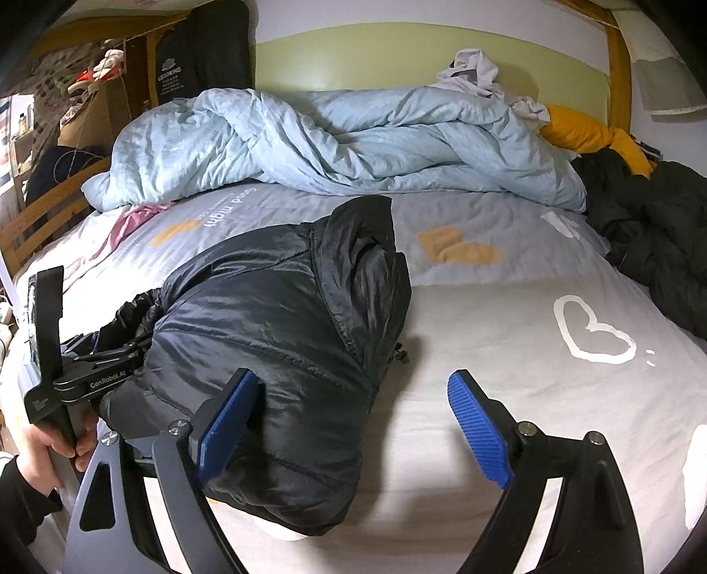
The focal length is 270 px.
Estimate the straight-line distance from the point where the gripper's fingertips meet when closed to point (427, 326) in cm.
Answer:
16.3

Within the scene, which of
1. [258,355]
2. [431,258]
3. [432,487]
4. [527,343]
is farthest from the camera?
[431,258]

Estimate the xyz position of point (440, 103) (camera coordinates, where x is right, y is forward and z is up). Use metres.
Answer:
(0.200, 0.476, 0.441)

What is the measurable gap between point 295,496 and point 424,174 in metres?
0.636

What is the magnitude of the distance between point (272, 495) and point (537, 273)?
405mm

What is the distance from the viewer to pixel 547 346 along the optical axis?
0.231 metres

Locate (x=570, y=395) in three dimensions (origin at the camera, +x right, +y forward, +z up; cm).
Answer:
(20.5, 18.1, -9.2)

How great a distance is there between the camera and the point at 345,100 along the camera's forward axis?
0.553 metres

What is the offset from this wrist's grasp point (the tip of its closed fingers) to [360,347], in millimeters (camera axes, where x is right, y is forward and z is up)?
(3, 16, 9)

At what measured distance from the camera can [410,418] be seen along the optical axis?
0.640 ft

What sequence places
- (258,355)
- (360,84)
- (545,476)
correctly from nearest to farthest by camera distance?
(545,476) < (258,355) < (360,84)

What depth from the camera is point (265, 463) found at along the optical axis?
97 mm

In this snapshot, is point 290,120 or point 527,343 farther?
point 290,120

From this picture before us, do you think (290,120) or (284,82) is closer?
(290,120)

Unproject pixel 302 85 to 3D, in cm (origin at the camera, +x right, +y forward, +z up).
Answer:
(-18.9, 77.5, 79.5)

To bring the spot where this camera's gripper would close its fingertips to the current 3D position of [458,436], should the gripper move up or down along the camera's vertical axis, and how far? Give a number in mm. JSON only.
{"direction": "down", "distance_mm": 71}

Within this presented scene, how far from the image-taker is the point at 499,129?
46.9 centimetres

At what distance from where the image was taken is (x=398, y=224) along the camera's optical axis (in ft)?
1.485

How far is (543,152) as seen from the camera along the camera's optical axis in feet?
1.533

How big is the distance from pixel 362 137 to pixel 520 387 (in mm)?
615

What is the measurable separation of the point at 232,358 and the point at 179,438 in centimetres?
6.9

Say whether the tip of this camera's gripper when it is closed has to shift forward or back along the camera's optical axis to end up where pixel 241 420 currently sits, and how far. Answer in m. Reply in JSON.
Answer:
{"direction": "back", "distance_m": 0.038}

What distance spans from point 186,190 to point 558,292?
2.948 ft

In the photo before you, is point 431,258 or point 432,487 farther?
point 431,258

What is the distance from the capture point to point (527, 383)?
204 millimetres

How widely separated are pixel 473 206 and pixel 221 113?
2.325 feet

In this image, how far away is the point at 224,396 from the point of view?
8.9 centimetres
